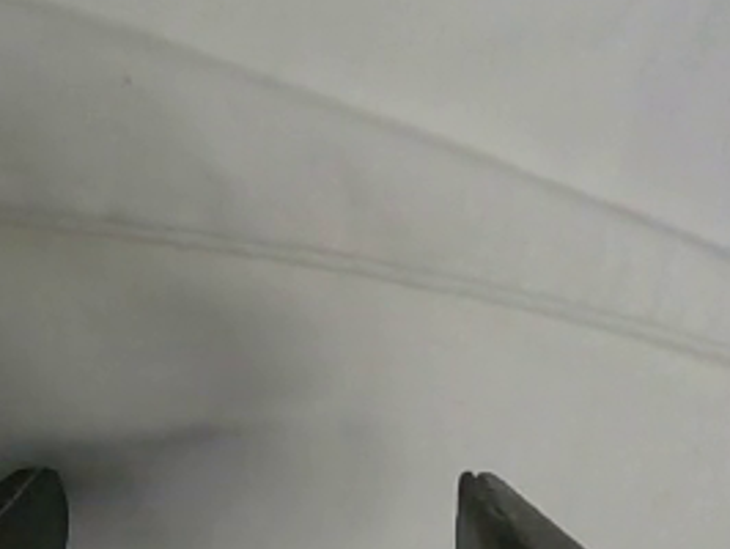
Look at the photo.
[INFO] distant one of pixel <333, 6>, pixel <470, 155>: pixel <470, 155>
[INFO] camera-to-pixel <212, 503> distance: 6.6 inches
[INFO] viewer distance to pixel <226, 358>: 6.4 inches
